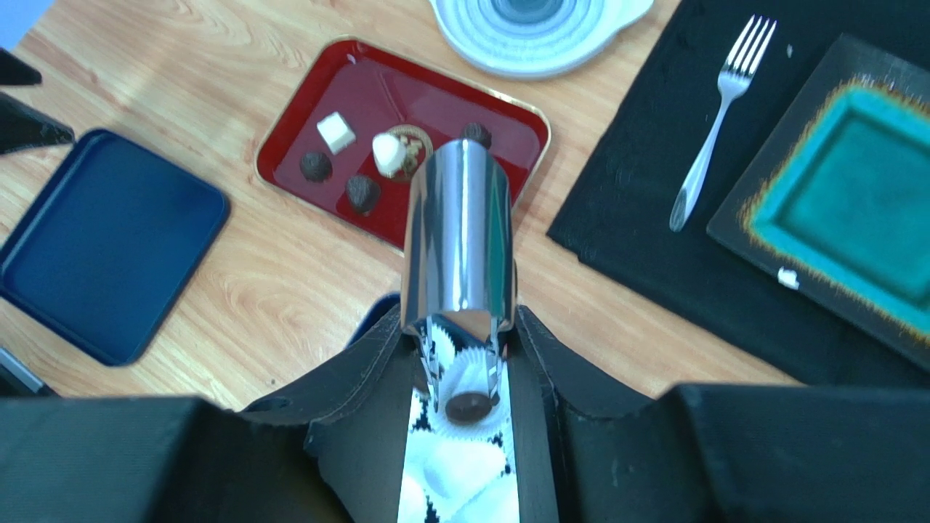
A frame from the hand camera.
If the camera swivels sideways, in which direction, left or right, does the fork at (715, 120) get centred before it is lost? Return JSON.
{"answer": "right"}

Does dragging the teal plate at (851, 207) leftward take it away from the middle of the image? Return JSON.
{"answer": "no"}

